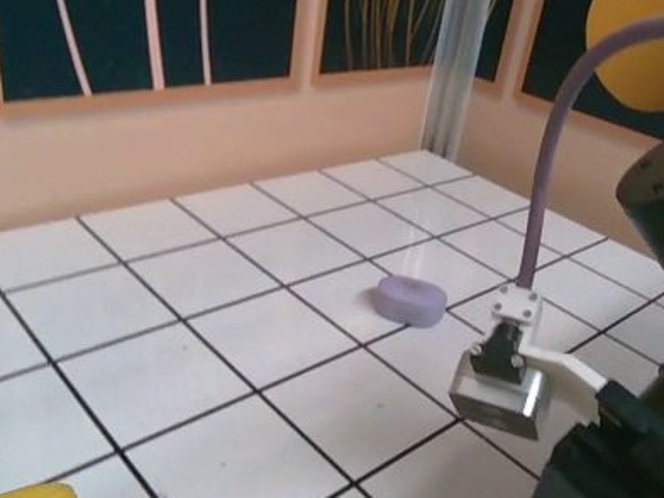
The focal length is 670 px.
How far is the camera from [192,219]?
2.219 feet

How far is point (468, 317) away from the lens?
0.577 meters

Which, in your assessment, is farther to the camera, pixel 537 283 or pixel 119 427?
pixel 537 283

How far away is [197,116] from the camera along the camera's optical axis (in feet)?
2.322

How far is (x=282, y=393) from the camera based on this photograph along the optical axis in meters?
0.461

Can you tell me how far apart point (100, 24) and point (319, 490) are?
17.55 inches

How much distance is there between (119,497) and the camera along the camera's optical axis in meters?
0.369

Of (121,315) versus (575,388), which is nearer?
(575,388)

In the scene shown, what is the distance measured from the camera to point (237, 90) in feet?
2.393

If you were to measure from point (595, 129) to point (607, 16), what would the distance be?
13.1 cm

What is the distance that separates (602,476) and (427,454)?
194 millimetres

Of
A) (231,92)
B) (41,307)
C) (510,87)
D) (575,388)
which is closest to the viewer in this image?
(575,388)

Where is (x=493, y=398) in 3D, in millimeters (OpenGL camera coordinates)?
(72, -67, -294)

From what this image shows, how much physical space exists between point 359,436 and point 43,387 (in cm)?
20.9

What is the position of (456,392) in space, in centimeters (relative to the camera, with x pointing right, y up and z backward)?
(5.7, -6.6, -30.2)

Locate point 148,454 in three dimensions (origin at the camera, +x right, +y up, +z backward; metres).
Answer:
(-0.109, -0.123, -0.398)

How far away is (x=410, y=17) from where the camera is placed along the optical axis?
85.9 centimetres

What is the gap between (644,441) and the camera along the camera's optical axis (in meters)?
0.229

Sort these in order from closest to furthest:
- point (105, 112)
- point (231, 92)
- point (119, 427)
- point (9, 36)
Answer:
point (119, 427)
point (9, 36)
point (105, 112)
point (231, 92)

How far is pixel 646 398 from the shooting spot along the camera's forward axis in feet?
0.894

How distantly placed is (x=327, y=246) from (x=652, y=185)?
42.2cm

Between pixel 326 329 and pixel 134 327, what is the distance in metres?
0.146
